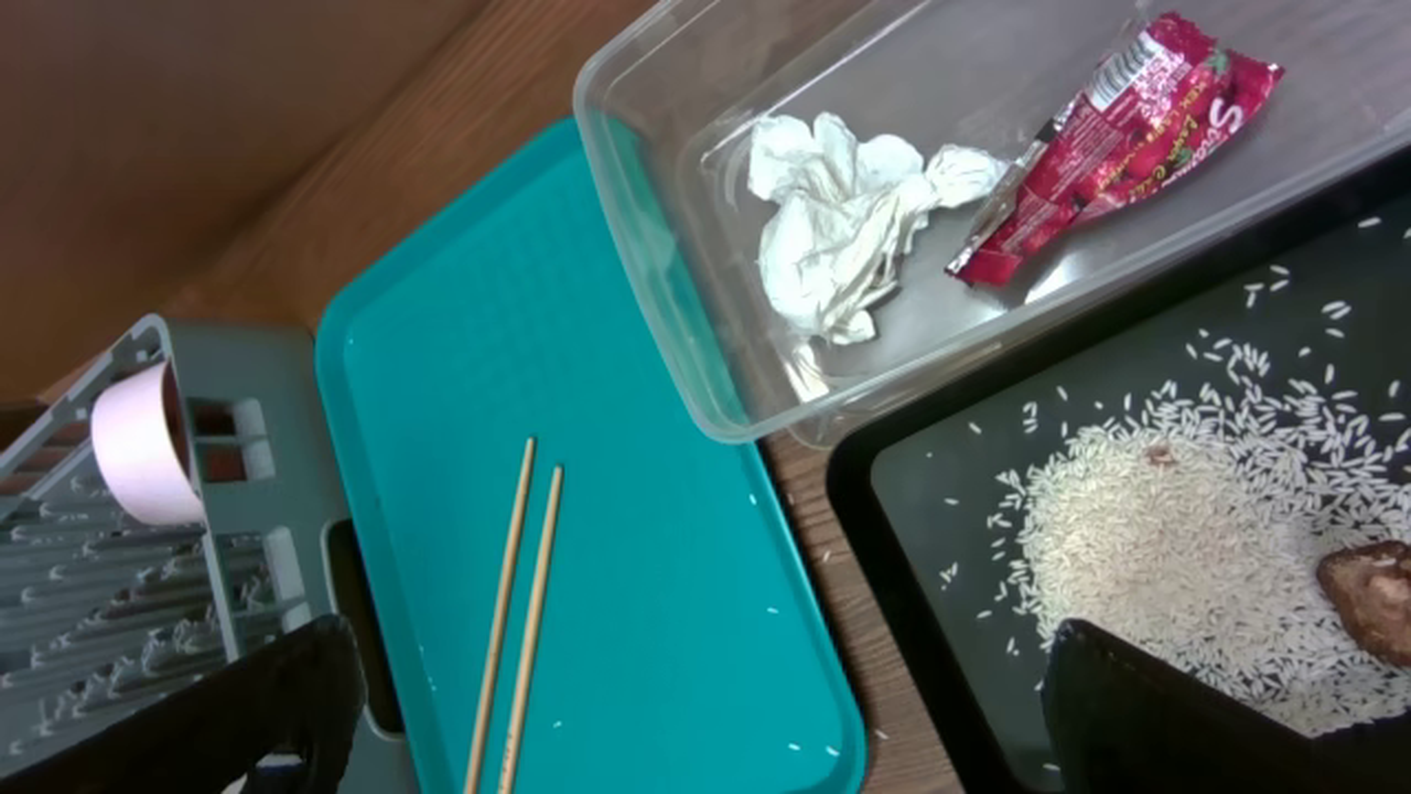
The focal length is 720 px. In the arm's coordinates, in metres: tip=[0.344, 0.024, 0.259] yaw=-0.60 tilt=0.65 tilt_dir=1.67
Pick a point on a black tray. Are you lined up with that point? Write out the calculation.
Black tray: pixel (913, 462)
Spot straight below the gripper: (953, 497)
Error right in the picture ≈ -0.017 m
Error up in the picture ≈ 0.016 m
Picture right, in the arm's axes = (cos(yaw), sin(yaw)) = (cos(-0.60), sin(-0.60)) = (0.825, -0.565)
Picture up, in the arm's axes = (-sin(yaw), cos(yaw)) = (0.565, 0.825)
Move = error right × picture right + error up × picture up = -0.017 × (0.825, -0.565) + 0.016 × (0.565, 0.825) = (-0.005, 0.023) m
Target = tip + move = (0.344, 0.024) + (-0.005, 0.023) = (0.339, 0.047) m
Length of the move = √((-0.005)² + 0.023²) = 0.024 m
Lined up (within 0.02 m)? 0.024 ≥ 0.02, so no
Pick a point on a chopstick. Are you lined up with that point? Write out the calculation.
Chopstick: pixel (525, 466)
Spot straight below the gripper: (953, 497)
Error right in the picture ≈ -0.254 m
Error up in the picture ≈ 0.008 m
Picture right, in the arm's axes = (cos(yaw), sin(yaw)) = (cos(-0.60), sin(-0.60)) = (0.825, -0.565)
Picture up, in the arm's axes = (-sin(yaw), cos(yaw)) = (0.565, 0.825)
Move = error right × picture right + error up × picture up = -0.254 × (0.825, -0.565) + 0.008 × (0.565, 0.825) = (-0.205, 0.150) m
Target = tip + move = (0.344, 0.024) + (-0.205, 0.150) = (0.139, 0.174) m
Length of the move = √((-0.205)² + 0.150²) = 0.254 m
Lined up (within 0.02 m)? 0.254 ≥ 0.02, so no
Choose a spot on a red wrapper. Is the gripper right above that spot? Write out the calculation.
Red wrapper: pixel (1173, 95)
Spot straight below the gripper: (953, 497)
Error right in the picture ≈ 0.089 m
Error up in the picture ≈ 0.165 m
Picture right, in the arm's axes = (cos(yaw), sin(yaw)) = (cos(-0.60), sin(-0.60)) = (0.825, -0.565)
Picture up, in the arm's axes = (-sin(yaw), cos(yaw)) = (0.565, 0.825)
Move = error right × picture right + error up × picture up = 0.089 × (0.825, -0.565) + 0.165 × (0.565, 0.825) = (0.167, 0.086) m
Target = tip + move = (0.344, 0.024) + (0.167, 0.086) = (0.511, 0.110) m
Length of the move = √(0.167² + 0.086²) = 0.188 m
Lined up (within 0.02 m)? 0.188 ≥ 0.02, so no
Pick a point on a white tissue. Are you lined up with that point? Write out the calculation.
White tissue: pixel (854, 190)
Spot straight below the gripper: (953, 497)
Error right in the picture ≈ -0.041 m
Error up in the picture ≈ 0.145 m
Picture right, in the arm's axes = (cos(yaw), sin(yaw)) = (cos(-0.60), sin(-0.60)) = (0.825, -0.565)
Picture up, in the arm's axes = (-sin(yaw), cos(yaw)) = (0.565, 0.825)
Move = error right × picture right + error up × picture up = -0.041 × (0.825, -0.565) + 0.145 × (0.565, 0.825) = (0.048, 0.143) m
Target = tip + move = (0.344, 0.024) + (0.048, 0.143) = (0.392, 0.167) m
Length of the move = √(0.048² + 0.143²) = 0.151 m
Lined up (within 0.02 m)? 0.151 ≥ 0.02, so no
